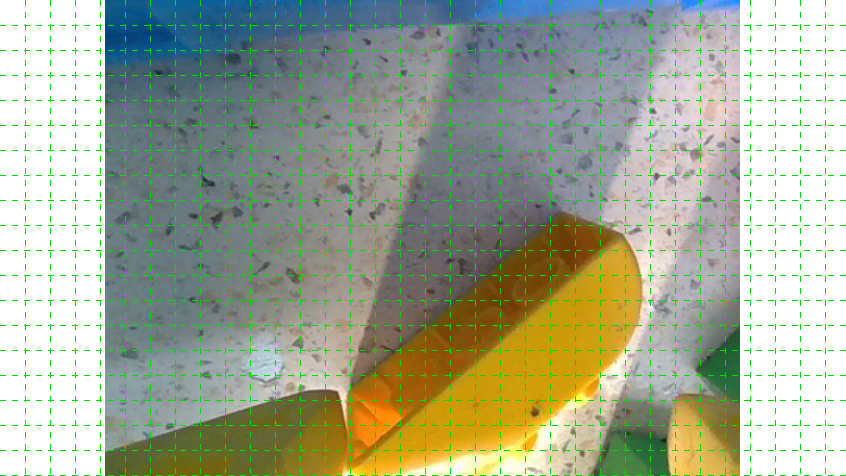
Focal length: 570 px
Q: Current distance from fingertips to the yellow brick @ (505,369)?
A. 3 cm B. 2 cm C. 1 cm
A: C.
